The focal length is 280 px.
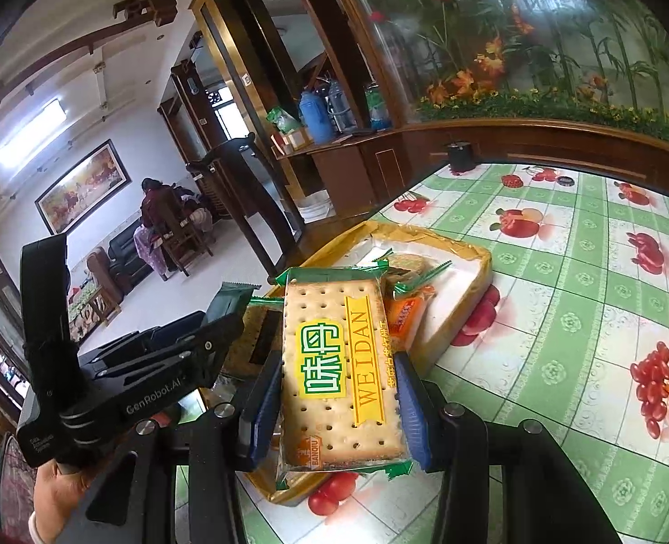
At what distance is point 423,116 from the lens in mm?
1204

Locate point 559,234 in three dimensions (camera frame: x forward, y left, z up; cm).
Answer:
(27.1, -29.0, 5.2)

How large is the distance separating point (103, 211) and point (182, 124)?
2002 millimetres

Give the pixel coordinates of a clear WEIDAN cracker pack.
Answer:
(336, 367)

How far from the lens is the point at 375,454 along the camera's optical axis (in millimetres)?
82

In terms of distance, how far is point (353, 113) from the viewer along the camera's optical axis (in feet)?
4.671

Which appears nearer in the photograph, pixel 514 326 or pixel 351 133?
pixel 514 326

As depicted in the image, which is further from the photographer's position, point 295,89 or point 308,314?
point 295,89

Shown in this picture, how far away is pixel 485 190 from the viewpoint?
16.86 inches

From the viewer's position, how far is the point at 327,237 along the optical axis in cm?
111.9

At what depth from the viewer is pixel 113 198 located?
3520mm

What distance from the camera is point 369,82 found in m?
1.278

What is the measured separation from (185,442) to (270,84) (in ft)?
7.561

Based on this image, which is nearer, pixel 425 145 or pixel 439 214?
pixel 439 214

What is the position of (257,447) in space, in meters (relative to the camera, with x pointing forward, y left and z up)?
(0.064, 0.021, -0.048)

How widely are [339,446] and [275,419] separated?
25 mm

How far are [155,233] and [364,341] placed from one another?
3.382 meters

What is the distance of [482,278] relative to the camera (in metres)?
0.235
